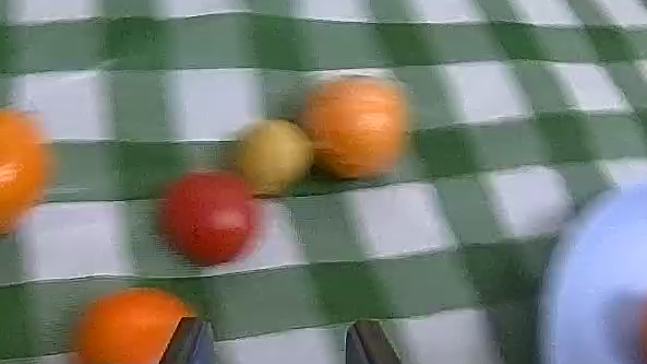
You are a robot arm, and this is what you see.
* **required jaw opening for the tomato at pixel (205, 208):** 1.3 in
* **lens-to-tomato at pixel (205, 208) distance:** 10.7 in
